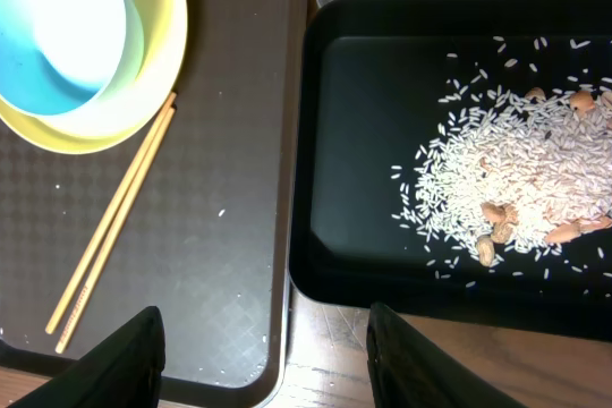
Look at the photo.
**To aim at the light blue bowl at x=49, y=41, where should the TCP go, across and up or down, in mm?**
left by 169 millimeters and up by 67 millimeters

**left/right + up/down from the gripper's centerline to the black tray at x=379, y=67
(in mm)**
right by 80 millimeters and up by 51 millimeters

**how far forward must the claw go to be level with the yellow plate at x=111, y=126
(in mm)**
214 millimeters

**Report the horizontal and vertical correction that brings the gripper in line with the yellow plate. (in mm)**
left by 116 millimeters and up by 6 millimeters

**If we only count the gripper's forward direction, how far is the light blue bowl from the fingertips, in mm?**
246 millimeters

